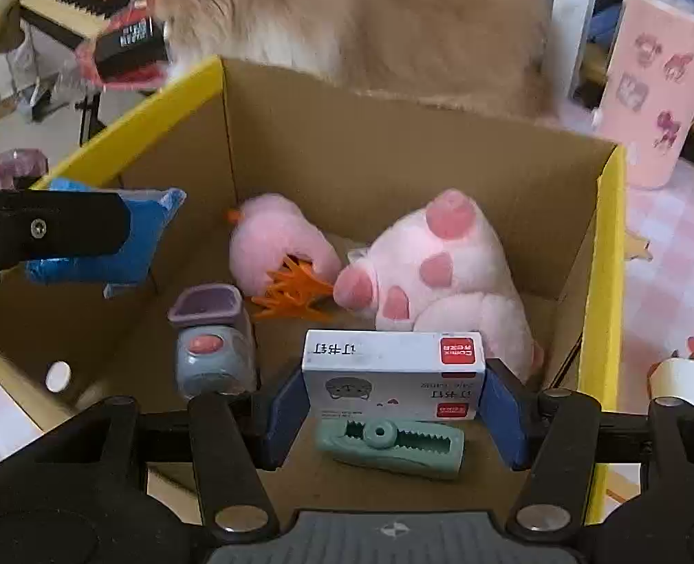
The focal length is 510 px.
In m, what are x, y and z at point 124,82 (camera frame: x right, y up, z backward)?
(-0.251, 0.214, -0.500)

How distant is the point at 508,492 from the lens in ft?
0.73

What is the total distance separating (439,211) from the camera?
0.758ft

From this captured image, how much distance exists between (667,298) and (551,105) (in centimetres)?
26.3

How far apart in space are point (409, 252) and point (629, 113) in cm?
26.0

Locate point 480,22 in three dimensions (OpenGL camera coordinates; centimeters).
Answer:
(12.0, 23.9, -41.8)

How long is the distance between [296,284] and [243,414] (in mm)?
170

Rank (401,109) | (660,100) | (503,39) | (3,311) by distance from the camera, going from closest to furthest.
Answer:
(3,311), (401,109), (660,100), (503,39)

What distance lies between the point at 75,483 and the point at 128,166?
21.5cm

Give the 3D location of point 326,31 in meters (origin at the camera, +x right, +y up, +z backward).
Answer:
(-0.019, 0.192, -0.362)

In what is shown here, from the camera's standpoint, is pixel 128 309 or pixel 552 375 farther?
pixel 128 309

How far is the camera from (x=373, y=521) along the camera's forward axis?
0.191 feet

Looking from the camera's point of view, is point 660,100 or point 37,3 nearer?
point 660,100

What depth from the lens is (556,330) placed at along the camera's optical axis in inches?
10.15

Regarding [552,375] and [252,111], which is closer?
[552,375]

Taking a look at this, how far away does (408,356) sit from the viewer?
0.403 ft

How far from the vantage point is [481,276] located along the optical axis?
227 millimetres

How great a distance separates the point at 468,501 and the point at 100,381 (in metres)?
0.20

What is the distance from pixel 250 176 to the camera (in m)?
0.33

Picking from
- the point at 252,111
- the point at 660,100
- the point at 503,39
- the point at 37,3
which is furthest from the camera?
the point at 37,3

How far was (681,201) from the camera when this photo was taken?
1.252ft

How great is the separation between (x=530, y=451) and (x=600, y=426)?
1.5 centimetres

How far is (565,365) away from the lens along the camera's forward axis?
0.20 metres
